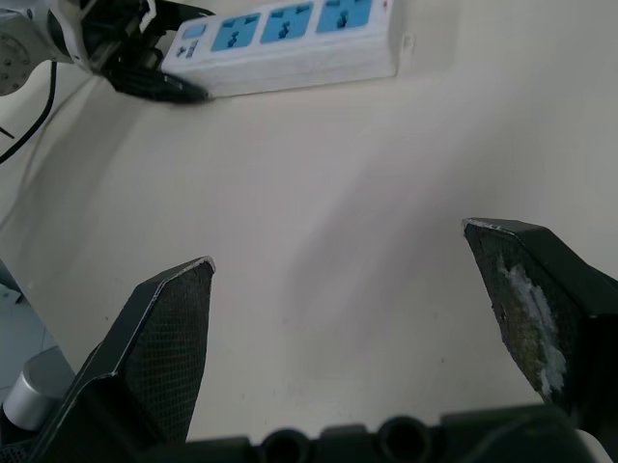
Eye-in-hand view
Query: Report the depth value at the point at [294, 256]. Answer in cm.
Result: approximately 19.5 centimetres
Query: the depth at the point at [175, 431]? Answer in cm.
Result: approximately 6.9 centimetres
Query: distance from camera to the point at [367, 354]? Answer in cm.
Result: approximately 15.9 centimetres
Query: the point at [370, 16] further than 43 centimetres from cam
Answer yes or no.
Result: no
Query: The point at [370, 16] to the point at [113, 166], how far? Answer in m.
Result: approximately 0.219 metres
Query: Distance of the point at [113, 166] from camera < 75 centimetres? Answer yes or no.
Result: yes
